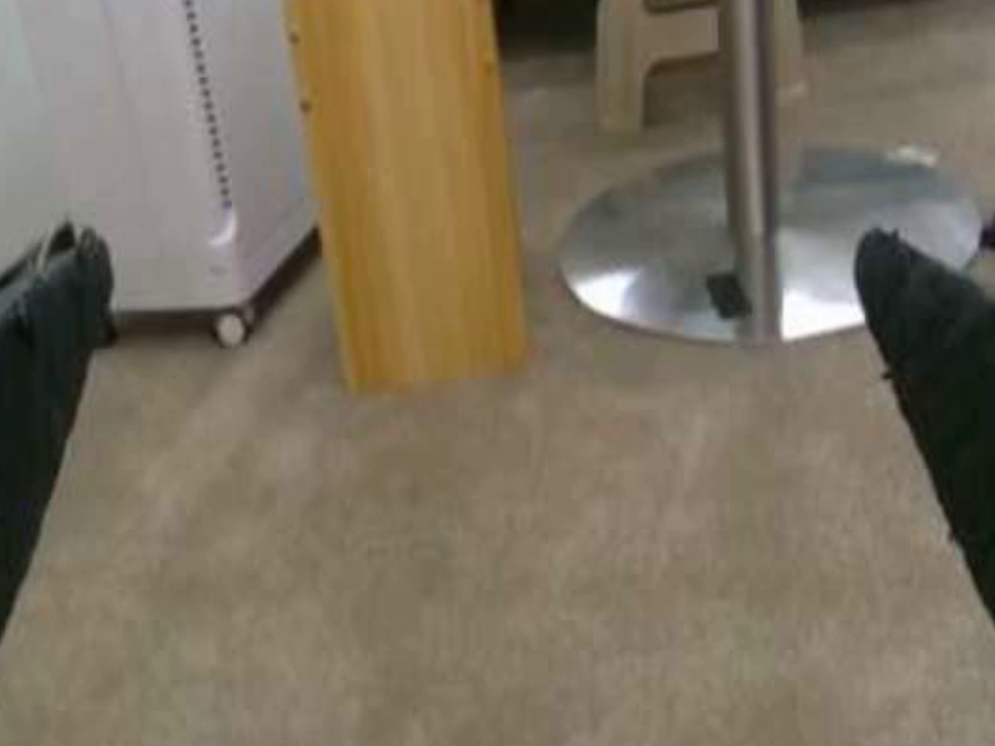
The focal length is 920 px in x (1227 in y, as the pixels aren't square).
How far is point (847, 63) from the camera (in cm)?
171.4
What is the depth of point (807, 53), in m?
1.805
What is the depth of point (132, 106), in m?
1.242
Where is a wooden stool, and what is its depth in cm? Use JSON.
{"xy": [391, 21], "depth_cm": 100.2}
